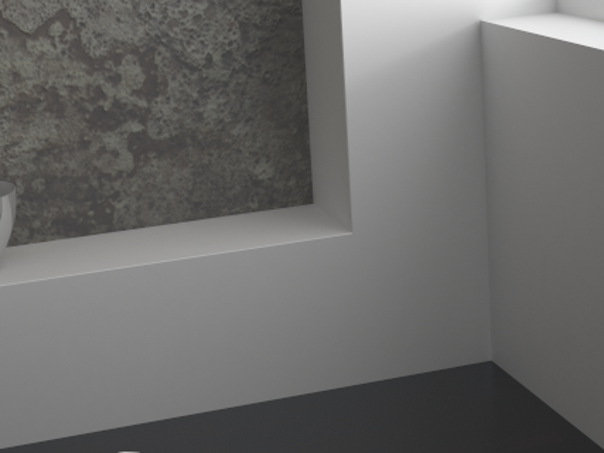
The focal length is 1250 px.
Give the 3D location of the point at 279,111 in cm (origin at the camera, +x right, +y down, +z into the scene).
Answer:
(-6, -30, 321)

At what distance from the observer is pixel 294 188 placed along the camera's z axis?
129 inches

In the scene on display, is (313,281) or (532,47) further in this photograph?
(313,281)

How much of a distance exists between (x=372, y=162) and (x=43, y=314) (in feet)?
2.81

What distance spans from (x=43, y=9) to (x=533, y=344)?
141cm

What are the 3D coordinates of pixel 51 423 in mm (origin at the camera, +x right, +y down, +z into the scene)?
(-581, 453, 2938)

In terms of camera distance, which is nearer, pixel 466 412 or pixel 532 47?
pixel 532 47

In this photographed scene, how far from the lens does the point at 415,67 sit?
3.00 metres

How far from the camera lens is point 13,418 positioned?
2.91 meters

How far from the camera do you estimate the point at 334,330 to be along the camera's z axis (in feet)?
10.2

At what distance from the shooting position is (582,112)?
2.65 metres

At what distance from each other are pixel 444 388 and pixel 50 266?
997 mm

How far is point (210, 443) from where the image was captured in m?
2.90

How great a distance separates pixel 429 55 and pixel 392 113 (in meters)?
0.17

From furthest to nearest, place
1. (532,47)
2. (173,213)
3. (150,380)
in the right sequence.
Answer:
(173,213)
(150,380)
(532,47)

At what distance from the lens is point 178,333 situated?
9.78 ft

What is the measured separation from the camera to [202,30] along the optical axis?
309cm

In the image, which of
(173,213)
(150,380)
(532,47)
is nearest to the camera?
(532,47)

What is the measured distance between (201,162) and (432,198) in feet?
1.92

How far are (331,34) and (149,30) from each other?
0.46 m

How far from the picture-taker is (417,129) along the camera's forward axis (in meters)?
3.04

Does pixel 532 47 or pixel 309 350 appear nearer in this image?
pixel 532 47

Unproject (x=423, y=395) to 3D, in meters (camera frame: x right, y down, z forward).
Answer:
(0.29, 0.40, 3.10)
